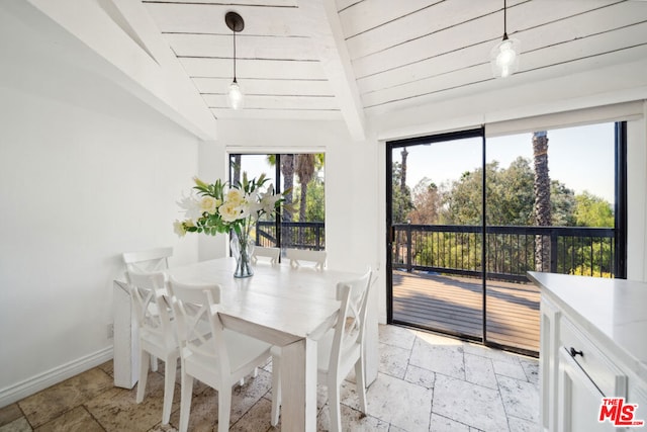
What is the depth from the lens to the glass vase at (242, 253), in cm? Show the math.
Edge pixels: (238, 229), (243, 278)
True size across the view ≈ 37.3 cm
Apparent size = √((243 - 238)² + (278 - 229)²) = 49 px
Focal length ≈ 240 px
Distance = focal length × true size / apparent size = 240 × 37.3 / 49 = 182.7 cm
